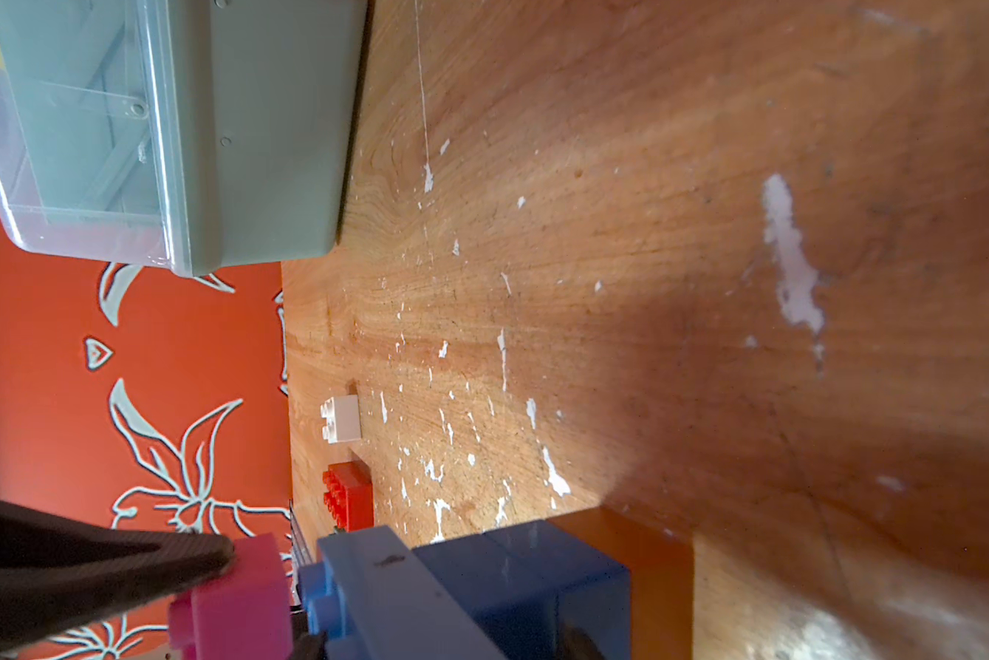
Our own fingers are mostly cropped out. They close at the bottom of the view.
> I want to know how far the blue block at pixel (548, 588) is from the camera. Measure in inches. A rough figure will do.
About 4 in
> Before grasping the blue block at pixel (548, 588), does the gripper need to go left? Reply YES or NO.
NO
